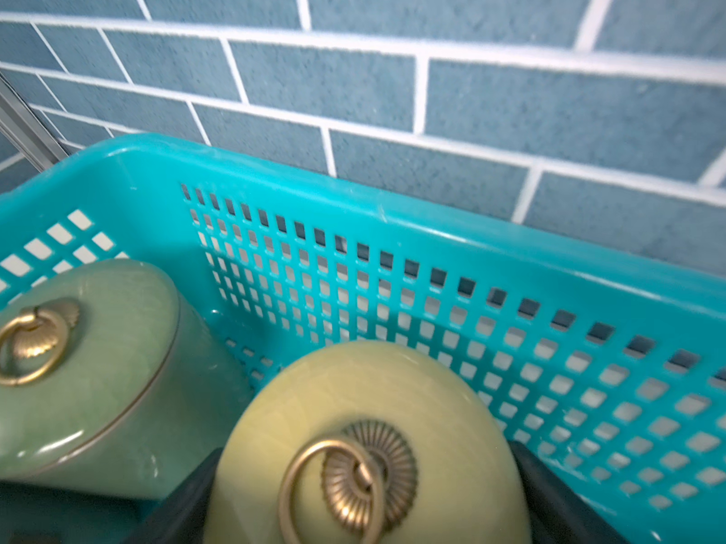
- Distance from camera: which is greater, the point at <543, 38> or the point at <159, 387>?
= point at <543, 38>
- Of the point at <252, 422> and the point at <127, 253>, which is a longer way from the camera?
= point at <127, 253>
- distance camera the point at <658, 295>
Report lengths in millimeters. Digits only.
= 86
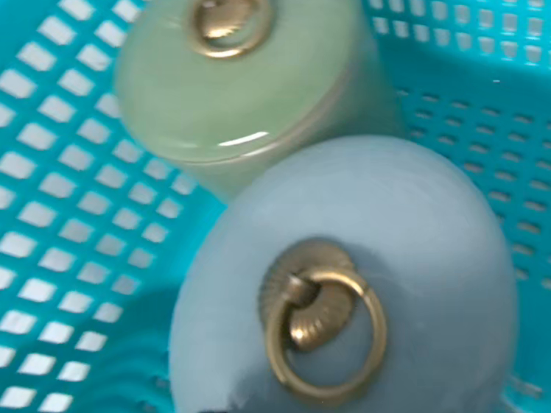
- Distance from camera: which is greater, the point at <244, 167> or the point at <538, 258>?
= point at <538, 258>
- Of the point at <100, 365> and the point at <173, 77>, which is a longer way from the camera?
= point at <100, 365>
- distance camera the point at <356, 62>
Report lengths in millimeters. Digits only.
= 151
